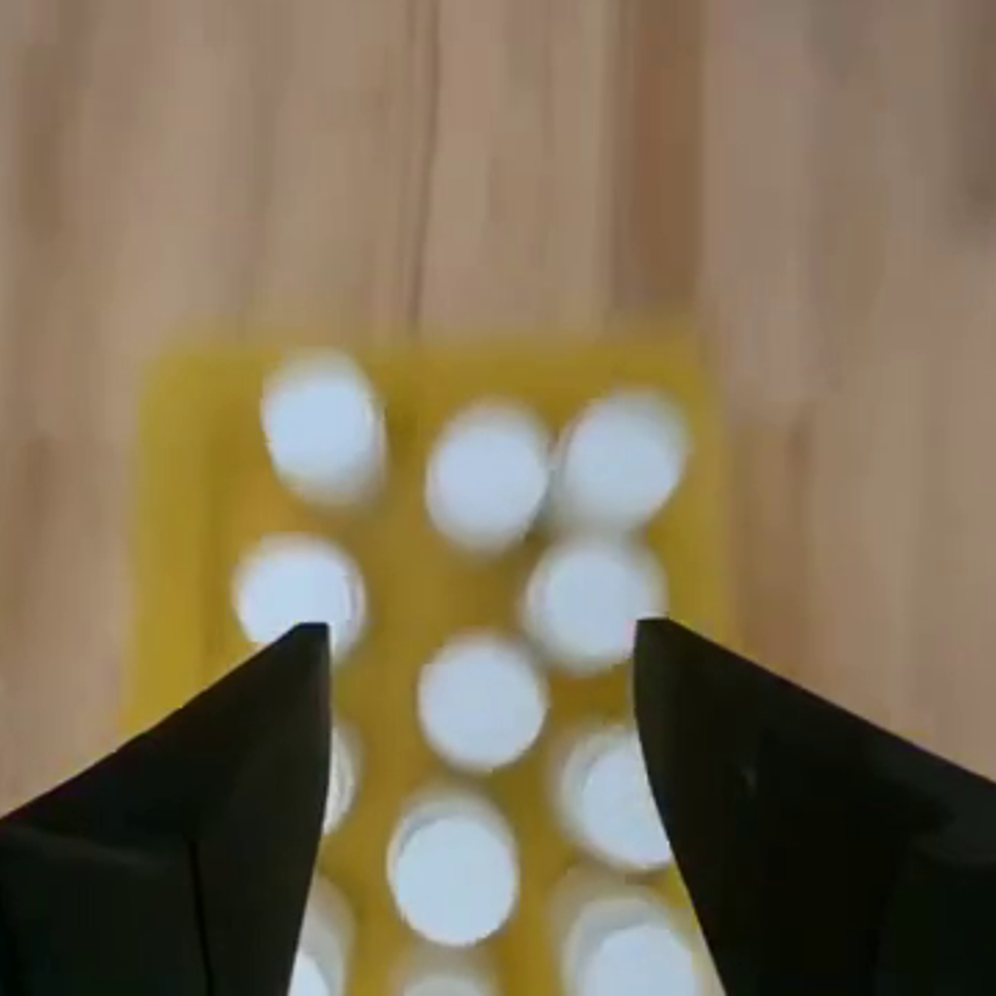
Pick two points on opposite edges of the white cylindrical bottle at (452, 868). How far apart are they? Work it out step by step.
Physical size ≈ 3.6 cm
Edge pixels: (388, 868), (518, 868)
Apparent size = 518 - 388 = 130 px
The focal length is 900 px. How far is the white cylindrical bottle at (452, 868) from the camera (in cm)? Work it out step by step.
Depth = focal length * physical size / apparent size = 900 * 3.6 / 130 = 24.9 cm
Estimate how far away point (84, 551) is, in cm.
33.9
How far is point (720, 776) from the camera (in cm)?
8.2
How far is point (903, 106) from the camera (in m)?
0.356
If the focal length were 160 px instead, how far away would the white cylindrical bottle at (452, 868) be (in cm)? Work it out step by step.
Depth = focal length * physical size / apparent size = 160 * 3.6 / 130 = 4.4 cm
